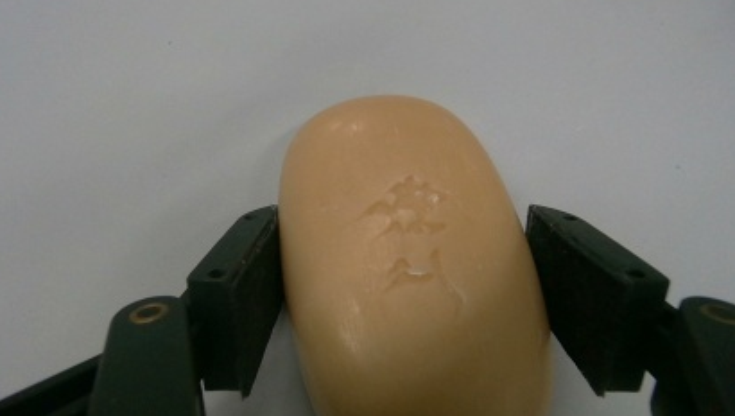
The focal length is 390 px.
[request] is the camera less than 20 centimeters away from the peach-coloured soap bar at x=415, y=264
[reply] yes
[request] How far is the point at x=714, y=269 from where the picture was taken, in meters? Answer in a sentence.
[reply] From the lens, the point at x=714, y=269 is about 0.109 meters away.
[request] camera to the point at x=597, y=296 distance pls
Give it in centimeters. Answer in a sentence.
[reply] The range from the camera to the point at x=597, y=296 is 7.1 centimeters.
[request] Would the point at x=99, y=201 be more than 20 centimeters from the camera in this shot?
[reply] no
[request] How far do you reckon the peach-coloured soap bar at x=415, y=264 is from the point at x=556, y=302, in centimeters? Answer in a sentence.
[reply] The estimated distance from the point at x=556, y=302 to the peach-coloured soap bar at x=415, y=264 is 3.3 centimeters.
